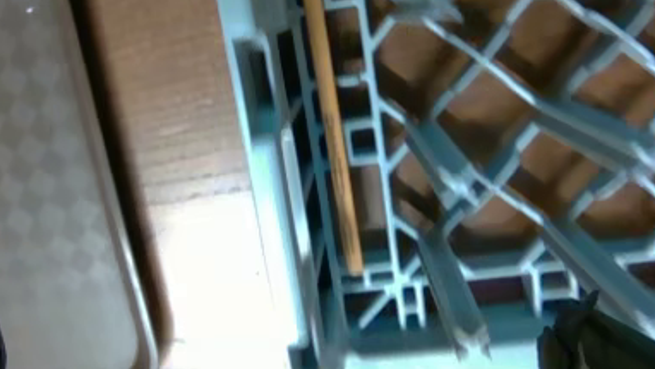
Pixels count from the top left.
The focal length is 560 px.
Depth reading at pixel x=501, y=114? 25.3 centimetres
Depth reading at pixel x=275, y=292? 17.1 centimetres
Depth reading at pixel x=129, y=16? 24.1 centimetres
